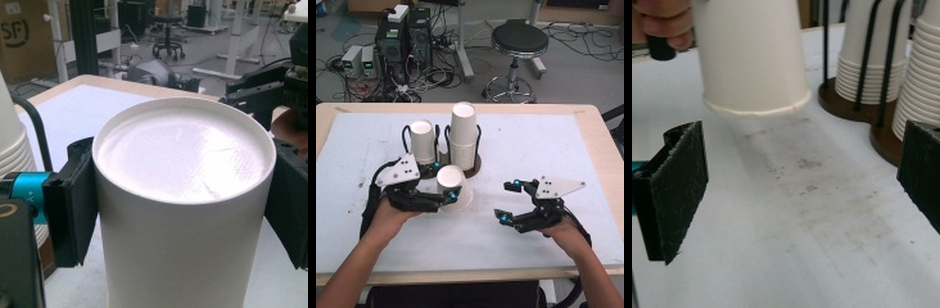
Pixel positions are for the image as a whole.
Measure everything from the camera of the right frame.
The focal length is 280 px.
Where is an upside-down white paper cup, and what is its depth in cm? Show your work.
Location: (749, 54)
Endpoints: (700, 62), (802, 48)
Size in the image = √((802 - 700)² + (62 - 48)²) = 103 px
Real size ≈ 5.8 cm
Distance = focal length × real size / size in the image = 280 × 5.8 / 103 = 15.8 cm
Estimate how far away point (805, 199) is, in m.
0.221
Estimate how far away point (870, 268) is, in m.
0.174
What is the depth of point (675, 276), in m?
0.175
